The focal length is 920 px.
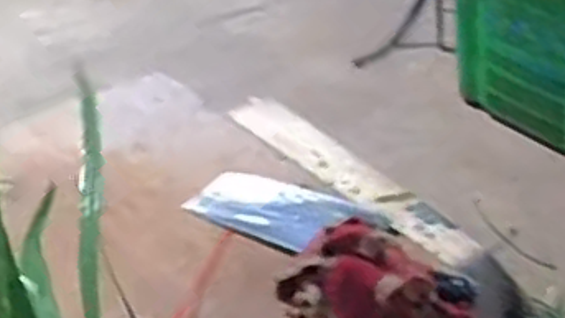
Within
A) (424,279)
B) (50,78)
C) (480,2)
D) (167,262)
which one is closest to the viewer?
(424,279)

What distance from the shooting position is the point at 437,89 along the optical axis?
180.8cm

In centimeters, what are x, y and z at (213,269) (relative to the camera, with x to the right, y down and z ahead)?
(-5.6, 9.1, 78.2)

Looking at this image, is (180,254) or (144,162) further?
(144,162)

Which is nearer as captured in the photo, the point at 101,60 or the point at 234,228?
the point at 234,228

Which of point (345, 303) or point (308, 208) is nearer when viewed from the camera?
point (345, 303)

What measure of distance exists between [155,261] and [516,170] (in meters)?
0.866

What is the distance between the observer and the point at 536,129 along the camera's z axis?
162.1cm

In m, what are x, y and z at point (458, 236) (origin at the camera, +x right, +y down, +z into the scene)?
(0.159, 0.071, 0.822)

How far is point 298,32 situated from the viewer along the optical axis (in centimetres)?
203.8

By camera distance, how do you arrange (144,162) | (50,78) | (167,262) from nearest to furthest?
1. (167,262)
2. (144,162)
3. (50,78)

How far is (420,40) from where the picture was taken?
2.023 m

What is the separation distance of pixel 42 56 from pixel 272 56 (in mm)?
462

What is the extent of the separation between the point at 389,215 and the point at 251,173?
13.8 centimetres

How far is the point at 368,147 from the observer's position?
1667 millimetres

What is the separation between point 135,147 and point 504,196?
0.730 m

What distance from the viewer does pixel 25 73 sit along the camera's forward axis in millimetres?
1850

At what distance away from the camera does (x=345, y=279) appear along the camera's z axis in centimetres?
69.1

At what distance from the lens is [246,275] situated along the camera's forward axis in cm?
77.3

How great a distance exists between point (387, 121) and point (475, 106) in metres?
0.177

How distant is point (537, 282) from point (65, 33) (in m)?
1.183

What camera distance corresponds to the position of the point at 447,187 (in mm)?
1506

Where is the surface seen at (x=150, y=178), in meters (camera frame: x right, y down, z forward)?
(-0.122, 0.018, 0.897)
